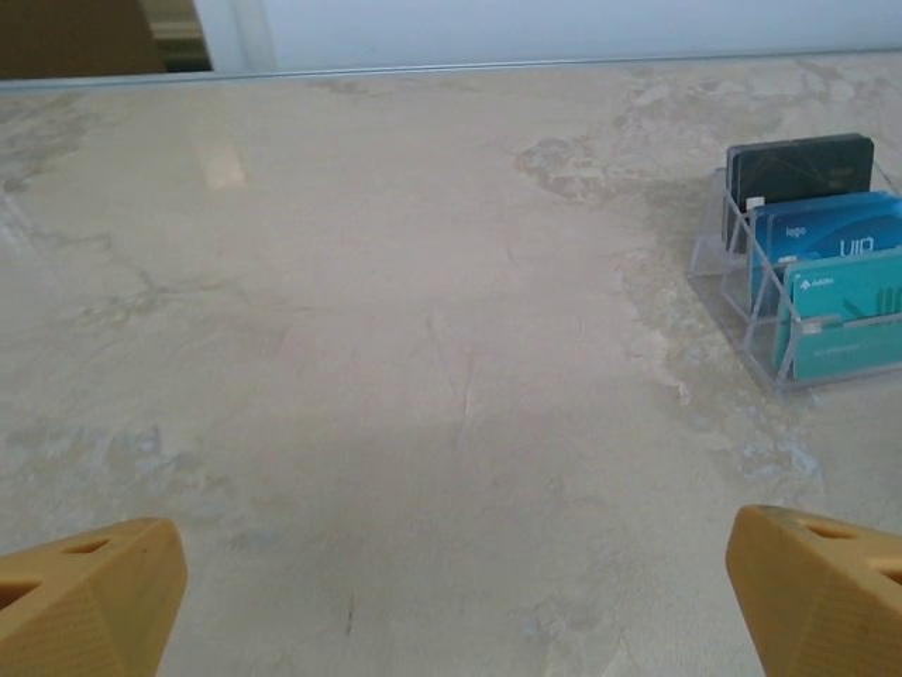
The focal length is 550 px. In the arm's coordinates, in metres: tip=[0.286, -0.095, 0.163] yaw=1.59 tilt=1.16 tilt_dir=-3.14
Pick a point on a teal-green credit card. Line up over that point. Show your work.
Teal-green credit card: at (847, 292)
Where the gripper would land: below the picture
Error right in the picture ≈ 0.212 m
Error up in the picture ≈ 0.168 m
Picture right, in the arm's axes = (cos(yaw), sin(yaw)) = (cos(1.59), sin(1.59)) = (-0.019, 1.000)
Picture up, in the arm's axes = (-sin(yaw), cos(yaw)) = (-1.000, -0.019)
Move = error right · picture right + error up · picture up = 0.212 · (-0.019, 1.000) + 0.168 · (-1.000, -0.019) = (-0.172, 0.209) m
Target = tip + move = (0.286, -0.095) + (-0.172, 0.209) = (0.114, 0.114) m
Length of the move = √((-0.172)² + 0.209²) = 0.271 m
Lined up to begin with (within 0.02 m)? 0.271 ≥ 0.02, so no
